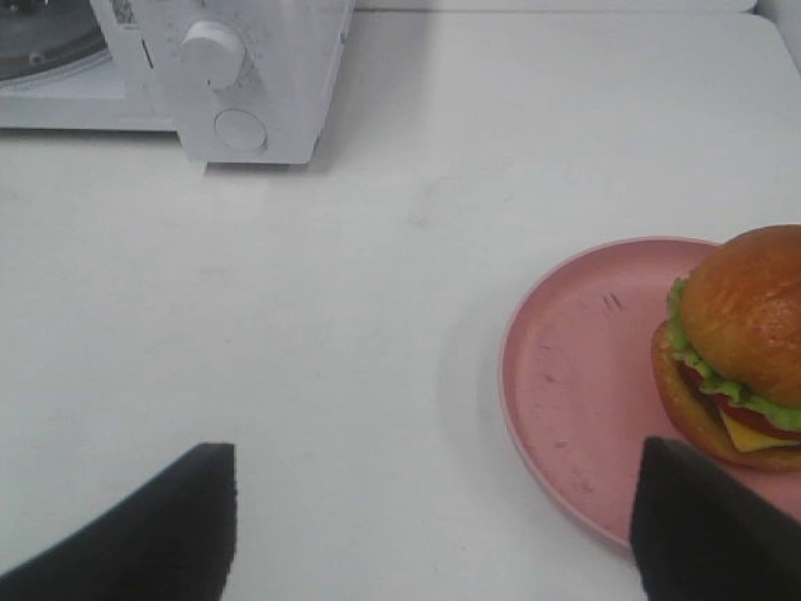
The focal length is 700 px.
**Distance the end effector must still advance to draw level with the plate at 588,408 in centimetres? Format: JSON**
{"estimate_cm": 23.4}

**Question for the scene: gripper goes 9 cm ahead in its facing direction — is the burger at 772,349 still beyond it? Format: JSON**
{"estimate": true}

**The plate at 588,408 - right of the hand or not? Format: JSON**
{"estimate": true}

